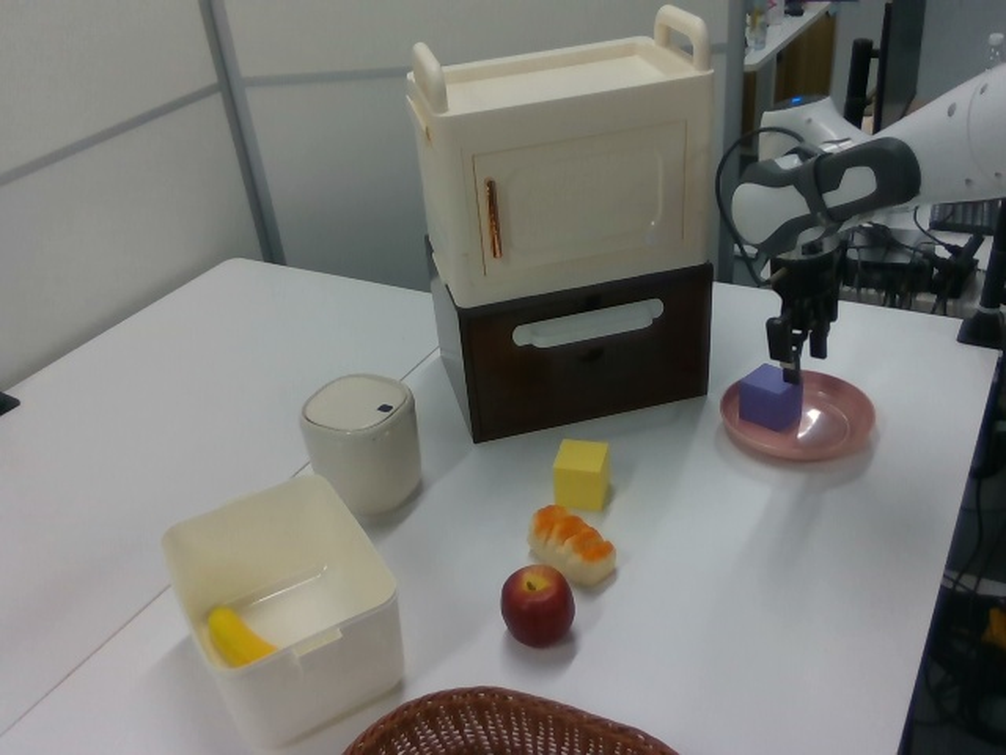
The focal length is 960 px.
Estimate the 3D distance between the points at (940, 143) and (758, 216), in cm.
21.9
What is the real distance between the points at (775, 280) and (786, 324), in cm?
5.9
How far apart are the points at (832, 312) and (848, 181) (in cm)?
39.6
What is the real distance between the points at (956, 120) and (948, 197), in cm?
7.0
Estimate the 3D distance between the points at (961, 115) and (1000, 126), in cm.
4.8
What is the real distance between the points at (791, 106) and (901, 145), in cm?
25.4
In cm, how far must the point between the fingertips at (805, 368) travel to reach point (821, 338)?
4.5
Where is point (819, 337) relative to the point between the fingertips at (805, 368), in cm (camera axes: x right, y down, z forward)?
2.0, -4.1, 0.3
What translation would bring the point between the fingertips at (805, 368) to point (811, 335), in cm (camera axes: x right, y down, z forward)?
1.2, -4.4, 1.1
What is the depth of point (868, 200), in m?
0.875
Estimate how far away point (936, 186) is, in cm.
83.0
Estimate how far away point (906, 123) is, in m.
0.840
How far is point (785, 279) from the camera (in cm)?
116.9
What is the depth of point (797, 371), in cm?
121.9
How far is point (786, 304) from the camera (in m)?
1.183
